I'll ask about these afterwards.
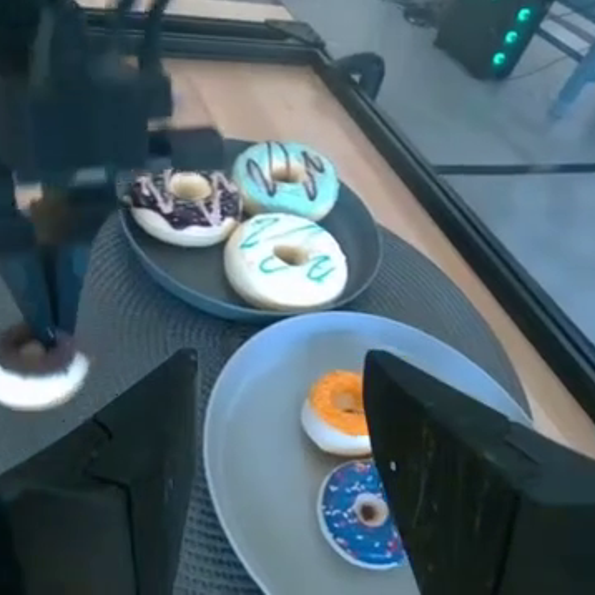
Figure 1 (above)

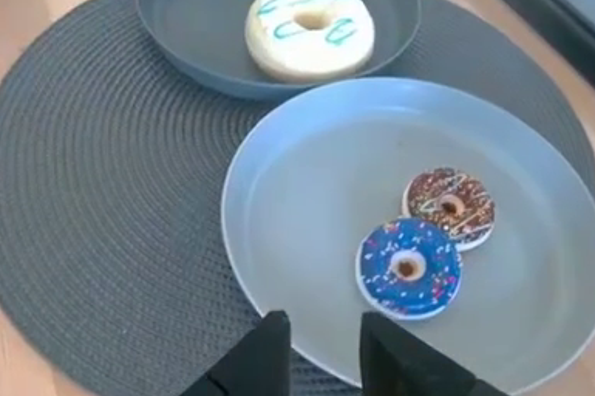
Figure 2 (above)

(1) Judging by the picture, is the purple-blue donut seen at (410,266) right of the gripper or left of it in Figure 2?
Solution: Right.
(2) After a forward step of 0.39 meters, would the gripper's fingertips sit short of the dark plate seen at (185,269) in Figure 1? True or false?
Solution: False.
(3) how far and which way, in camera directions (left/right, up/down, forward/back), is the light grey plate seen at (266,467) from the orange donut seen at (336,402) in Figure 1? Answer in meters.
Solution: 0.037 meters to the left, 0.032 meters down, 0.006 meters back.
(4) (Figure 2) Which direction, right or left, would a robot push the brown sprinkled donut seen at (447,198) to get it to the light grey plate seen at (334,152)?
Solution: Left.
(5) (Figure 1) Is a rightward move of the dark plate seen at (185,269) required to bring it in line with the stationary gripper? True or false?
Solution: True.
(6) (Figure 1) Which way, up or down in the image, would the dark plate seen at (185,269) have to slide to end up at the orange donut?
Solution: Down.
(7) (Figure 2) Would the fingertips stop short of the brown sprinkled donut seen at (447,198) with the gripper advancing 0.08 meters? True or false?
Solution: True.
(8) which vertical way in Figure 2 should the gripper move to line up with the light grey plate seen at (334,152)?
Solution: Up.
